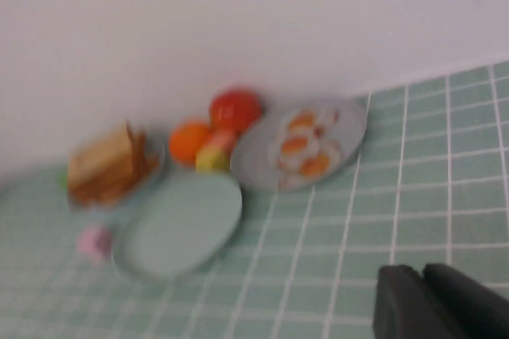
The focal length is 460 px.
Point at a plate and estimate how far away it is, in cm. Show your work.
Pixel: (300, 144)
Edges: (231, 168), (365, 127)
Size in pixels = √((365 − 231)² + (168 − 127)²) = 140 px
Real size ≈ 17.5 cm
Distance = focal length × real size ÷ size in pixels = 460 × 17.5 ÷ 140 = 57.5 cm
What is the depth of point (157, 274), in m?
0.531
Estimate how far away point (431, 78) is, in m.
0.557
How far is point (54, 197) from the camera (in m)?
0.808
